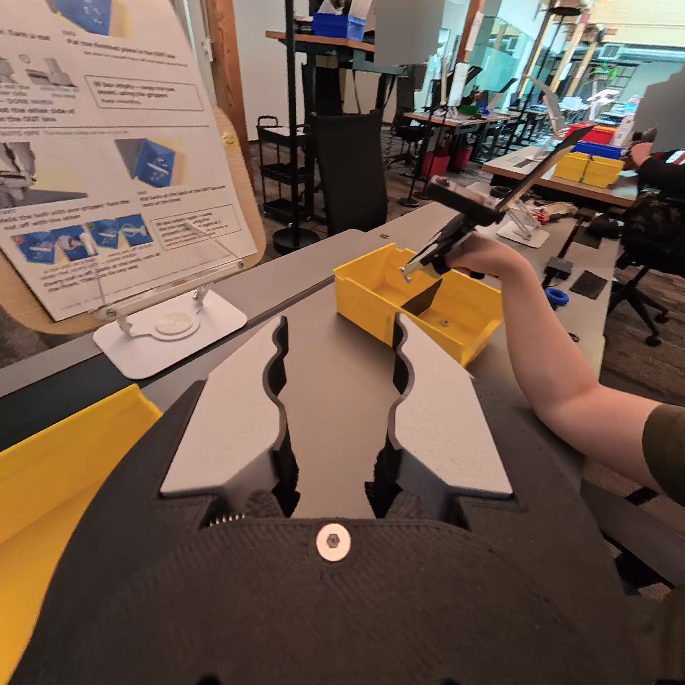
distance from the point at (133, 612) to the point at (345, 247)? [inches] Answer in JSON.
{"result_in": 35.0}

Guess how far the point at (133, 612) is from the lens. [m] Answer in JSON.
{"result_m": 0.043}

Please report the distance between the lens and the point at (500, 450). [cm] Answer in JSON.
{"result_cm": 7.0}

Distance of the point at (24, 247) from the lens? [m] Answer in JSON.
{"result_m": 0.301}

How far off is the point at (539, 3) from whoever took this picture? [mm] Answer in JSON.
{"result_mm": 4869}

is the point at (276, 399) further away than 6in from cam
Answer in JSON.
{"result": false}

